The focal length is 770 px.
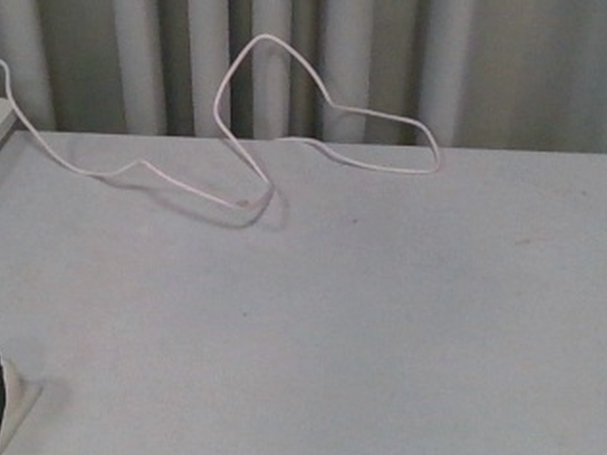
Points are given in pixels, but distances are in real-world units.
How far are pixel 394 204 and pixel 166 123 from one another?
0.220 meters

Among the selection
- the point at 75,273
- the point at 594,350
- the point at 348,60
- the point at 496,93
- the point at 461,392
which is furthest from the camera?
the point at 496,93

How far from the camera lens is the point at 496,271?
449 mm

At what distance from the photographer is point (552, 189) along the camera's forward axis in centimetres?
53.2

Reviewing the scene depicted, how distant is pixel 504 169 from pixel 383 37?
0.437 feet

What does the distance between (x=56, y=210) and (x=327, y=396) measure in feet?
0.752

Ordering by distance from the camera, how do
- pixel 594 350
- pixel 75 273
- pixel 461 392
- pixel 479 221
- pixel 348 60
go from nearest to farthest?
1. pixel 461 392
2. pixel 594 350
3. pixel 75 273
4. pixel 479 221
5. pixel 348 60

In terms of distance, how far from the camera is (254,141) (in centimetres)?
57.4

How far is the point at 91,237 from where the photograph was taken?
0.464 m

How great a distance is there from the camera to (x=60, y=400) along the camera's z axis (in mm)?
354

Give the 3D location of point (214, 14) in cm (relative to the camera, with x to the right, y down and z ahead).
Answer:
(-6.5, -15.5, 54.7)

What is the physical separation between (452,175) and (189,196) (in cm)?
18.4

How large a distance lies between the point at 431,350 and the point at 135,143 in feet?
0.937

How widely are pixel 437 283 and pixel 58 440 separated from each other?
0.720 ft

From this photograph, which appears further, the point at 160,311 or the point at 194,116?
the point at 194,116

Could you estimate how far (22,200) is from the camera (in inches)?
19.47

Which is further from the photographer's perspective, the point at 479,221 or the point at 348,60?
the point at 348,60

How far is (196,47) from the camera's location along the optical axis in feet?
1.843

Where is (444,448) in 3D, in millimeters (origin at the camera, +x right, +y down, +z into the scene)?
(61, 96, 342)

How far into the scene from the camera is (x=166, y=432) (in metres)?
0.341

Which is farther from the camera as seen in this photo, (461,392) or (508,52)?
(508,52)

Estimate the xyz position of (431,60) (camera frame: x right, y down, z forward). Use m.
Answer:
(0.094, -0.125, 0.575)

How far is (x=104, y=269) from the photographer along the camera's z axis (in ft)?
1.435
